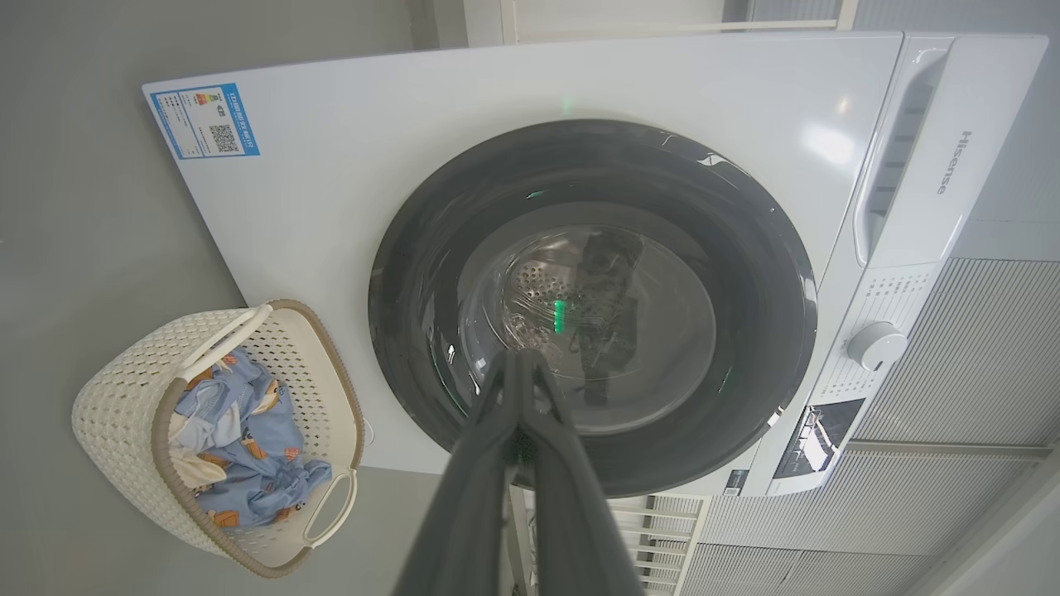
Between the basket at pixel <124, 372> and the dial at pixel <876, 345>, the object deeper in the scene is the dial.
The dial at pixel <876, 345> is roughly 5 cm across.
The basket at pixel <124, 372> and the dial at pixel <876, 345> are 72 cm apart.
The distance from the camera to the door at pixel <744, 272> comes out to 38 cm.
